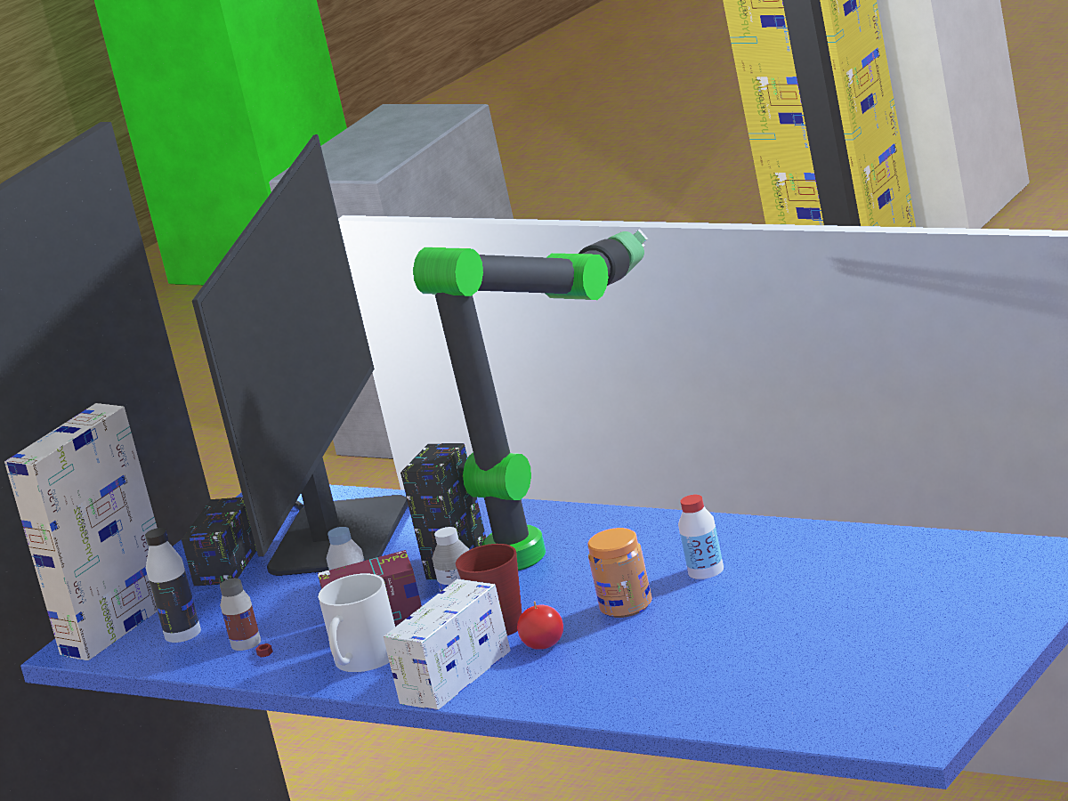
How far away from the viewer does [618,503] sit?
5551 millimetres

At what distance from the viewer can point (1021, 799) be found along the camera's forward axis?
17.434ft

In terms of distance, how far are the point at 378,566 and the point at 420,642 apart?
0.310 meters

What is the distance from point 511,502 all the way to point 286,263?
0.480 m

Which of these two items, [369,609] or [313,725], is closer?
[369,609]

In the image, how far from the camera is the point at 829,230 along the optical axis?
5125mm

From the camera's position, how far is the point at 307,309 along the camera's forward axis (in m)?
5.136

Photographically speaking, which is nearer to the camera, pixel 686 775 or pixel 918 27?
pixel 686 775

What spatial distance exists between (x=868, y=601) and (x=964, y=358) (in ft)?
1.872

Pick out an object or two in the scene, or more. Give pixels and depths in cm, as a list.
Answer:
- bottle (699, 539): 479.4 cm

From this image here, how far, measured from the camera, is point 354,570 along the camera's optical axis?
4.879 metres

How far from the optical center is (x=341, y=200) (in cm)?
674.5

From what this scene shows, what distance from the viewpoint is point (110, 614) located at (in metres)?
5.003

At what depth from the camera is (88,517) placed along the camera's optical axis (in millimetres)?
4952

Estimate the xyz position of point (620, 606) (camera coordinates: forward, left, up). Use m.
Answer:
(4.747, -0.115, -0.273)

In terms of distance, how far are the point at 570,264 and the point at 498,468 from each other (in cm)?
30.6

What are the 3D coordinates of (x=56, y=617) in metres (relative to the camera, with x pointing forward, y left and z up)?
(4.975, 0.664, -0.301)

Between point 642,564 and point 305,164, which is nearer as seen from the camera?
point 642,564
